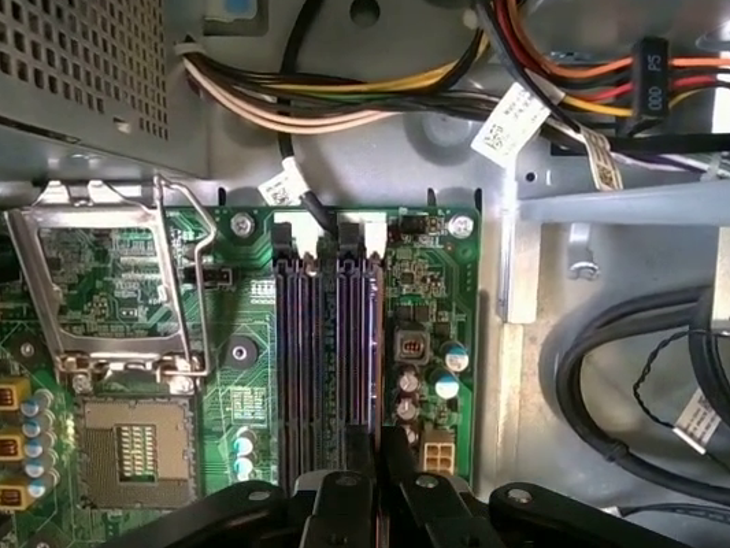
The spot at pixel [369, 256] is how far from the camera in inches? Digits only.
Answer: 6.5
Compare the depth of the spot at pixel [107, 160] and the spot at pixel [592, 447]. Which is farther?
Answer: spot at pixel [592, 447]
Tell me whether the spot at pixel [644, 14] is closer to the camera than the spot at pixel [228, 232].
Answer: Yes
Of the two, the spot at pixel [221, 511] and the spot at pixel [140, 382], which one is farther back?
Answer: spot at pixel [140, 382]
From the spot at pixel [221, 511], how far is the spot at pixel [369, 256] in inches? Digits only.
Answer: 3.4
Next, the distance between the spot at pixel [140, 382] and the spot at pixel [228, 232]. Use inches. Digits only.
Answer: 2.4
